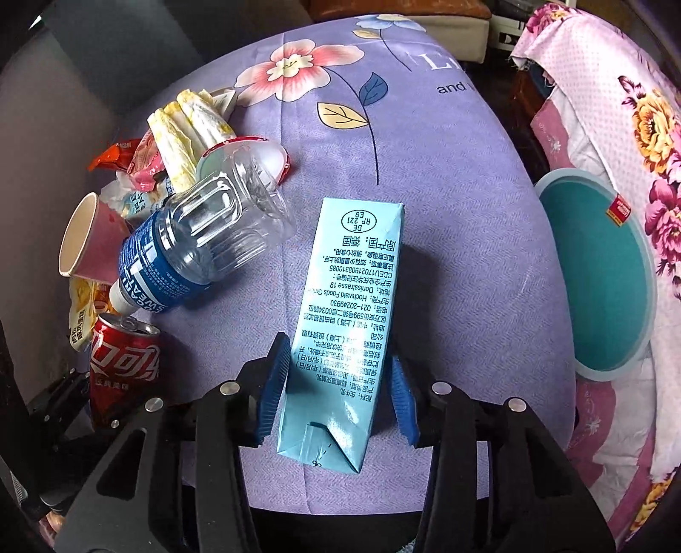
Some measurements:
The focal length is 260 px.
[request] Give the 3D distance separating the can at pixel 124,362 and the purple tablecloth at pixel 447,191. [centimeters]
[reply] roughly 24.9 centimeters
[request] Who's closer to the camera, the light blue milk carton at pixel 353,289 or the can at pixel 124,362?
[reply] The nearer one is the light blue milk carton.
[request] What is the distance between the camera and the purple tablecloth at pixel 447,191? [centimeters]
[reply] The purple tablecloth at pixel 447,191 sits about 15.9 centimeters away.
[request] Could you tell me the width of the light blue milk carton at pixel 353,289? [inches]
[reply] roughly 1.5 inches
